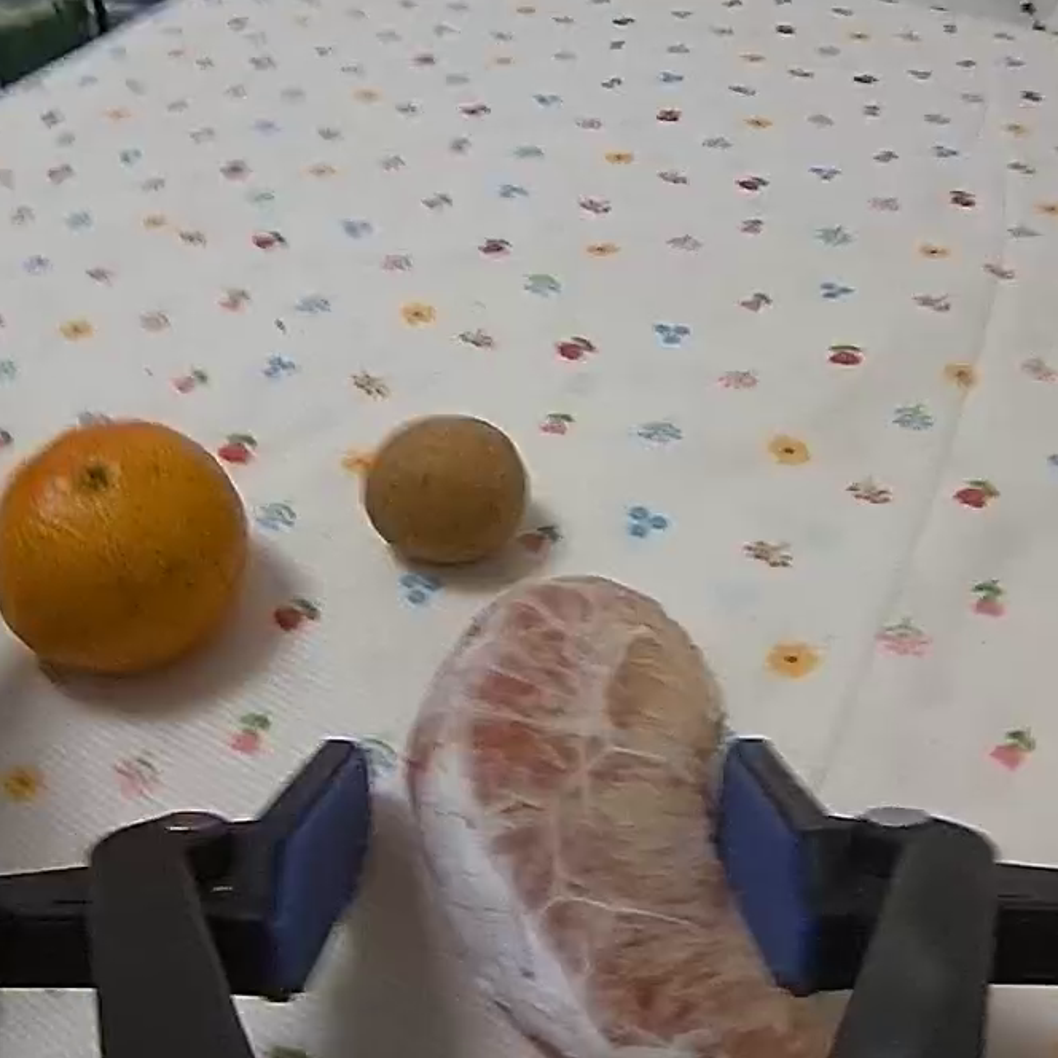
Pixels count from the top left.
### Would the small brown round fruit at pixel (x=443, y=489) lead if the small brown round fruit at pixel (x=443, y=489) and the peeled pomelo segment got reeled in toward the camera together?
1: no
2: yes
1

### If pixels are streamed from the bottom row upward, does the peeled pomelo segment arrive after the small brown round fruit at pixel (x=443, y=489)?
1: no
2: yes
1

### From the camera, which is not to the right of the other, the orange at pixel (x=117, y=545) or the peeled pomelo segment?
1: the peeled pomelo segment
2: the orange
2

### With only the camera's flash as light, would the small brown round fruit at pixel (x=443, y=489) receive more flash light than the peeled pomelo segment?
1: yes
2: no
2

### In a NumPy image array indexed as img[row, col] with row 0 at the top, is the row index of the peeled pomelo segment larger than that of the small brown round fruit at pixel (x=443, y=489)?
1: yes
2: no
1

### To get the small brown round fruit at pixel (x=443, y=489) sliding toward the orange at pixel (x=117, y=545), which side of it do I hit, left or right, camera view?
1: right
2: left
1

